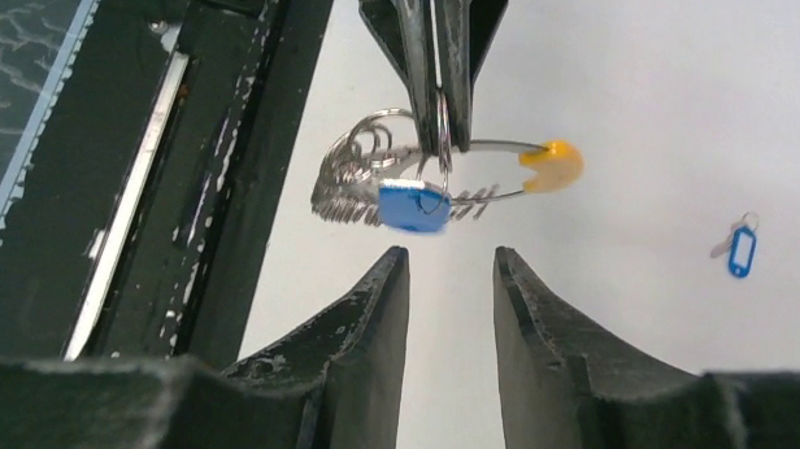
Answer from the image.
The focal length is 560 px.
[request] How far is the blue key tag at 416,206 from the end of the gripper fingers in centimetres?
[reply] 1.7 cm
